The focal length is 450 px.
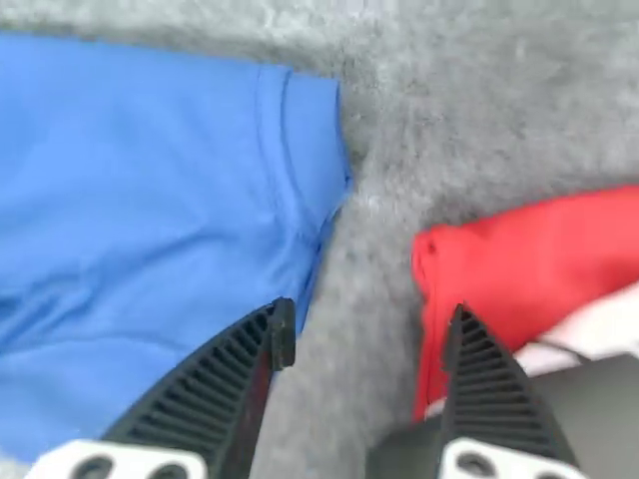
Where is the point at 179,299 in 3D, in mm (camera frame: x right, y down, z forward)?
(-65, 26, 196)

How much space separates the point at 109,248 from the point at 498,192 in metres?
0.162

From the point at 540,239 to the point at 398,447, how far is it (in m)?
0.090

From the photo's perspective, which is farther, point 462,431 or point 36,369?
point 36,369

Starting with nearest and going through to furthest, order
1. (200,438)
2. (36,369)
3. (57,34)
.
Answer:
(200,438), (57,34), (36,369)

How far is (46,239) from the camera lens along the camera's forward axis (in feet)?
0.606

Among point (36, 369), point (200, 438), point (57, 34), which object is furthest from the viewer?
point (36, 369)

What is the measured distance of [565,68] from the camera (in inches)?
6.72

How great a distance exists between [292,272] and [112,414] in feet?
0.368

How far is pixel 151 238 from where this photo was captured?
187 millimetres

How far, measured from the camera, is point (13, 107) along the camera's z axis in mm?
170

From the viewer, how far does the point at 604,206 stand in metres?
0.170

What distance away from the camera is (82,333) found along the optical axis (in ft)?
0.653

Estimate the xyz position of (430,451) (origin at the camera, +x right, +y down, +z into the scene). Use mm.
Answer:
(31, 64, 136)

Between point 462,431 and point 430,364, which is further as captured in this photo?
point 430,364

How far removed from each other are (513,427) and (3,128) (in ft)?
0.649

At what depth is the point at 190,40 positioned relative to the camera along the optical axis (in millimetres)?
164

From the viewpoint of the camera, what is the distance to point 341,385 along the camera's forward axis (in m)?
0.212

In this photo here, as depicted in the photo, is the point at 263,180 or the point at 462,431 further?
the point at 263,180

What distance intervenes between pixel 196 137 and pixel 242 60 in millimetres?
34

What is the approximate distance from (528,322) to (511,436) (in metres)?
0.100

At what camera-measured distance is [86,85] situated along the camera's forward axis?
0.168 metres

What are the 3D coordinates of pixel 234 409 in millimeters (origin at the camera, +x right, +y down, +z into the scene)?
(-19, 33, 89)
